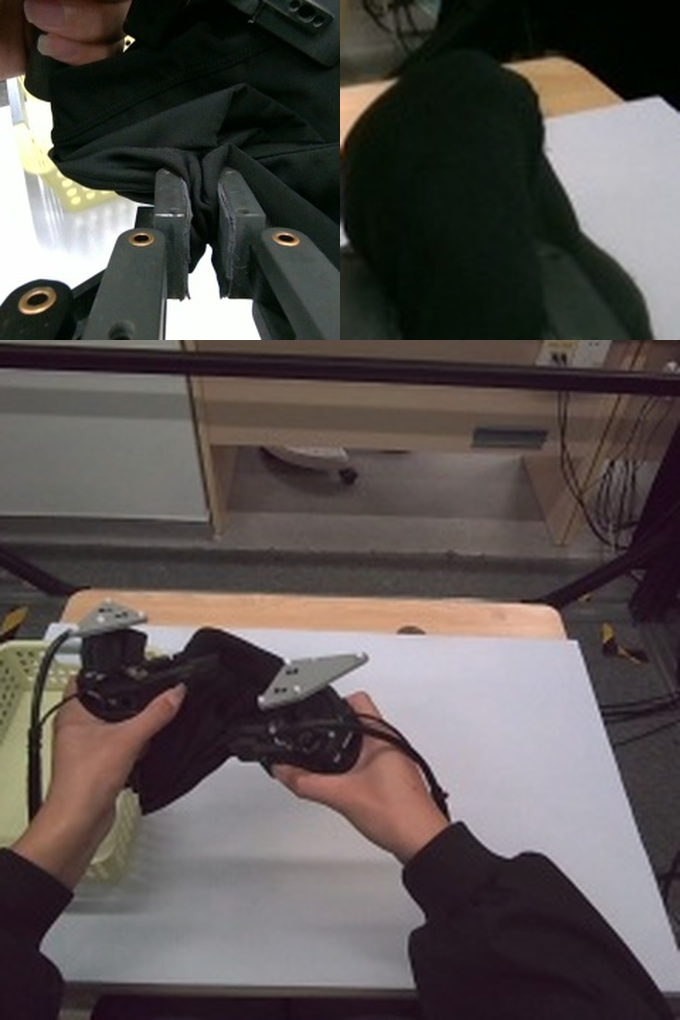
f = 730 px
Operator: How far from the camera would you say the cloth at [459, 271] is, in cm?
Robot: roughly 8.7 cm
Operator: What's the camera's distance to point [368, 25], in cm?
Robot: roughly 188.7 cm
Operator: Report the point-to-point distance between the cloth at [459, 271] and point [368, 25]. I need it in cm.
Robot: roughly 187.5 cm
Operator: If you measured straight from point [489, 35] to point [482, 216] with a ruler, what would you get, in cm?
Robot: roughly 151.8 cm
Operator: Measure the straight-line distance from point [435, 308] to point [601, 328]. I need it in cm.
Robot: roughly 1.9 cm
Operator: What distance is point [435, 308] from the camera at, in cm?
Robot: roughly 8.4 cm
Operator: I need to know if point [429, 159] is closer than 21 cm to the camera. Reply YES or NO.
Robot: YES
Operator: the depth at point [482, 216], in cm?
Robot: roughly 9.4 cm
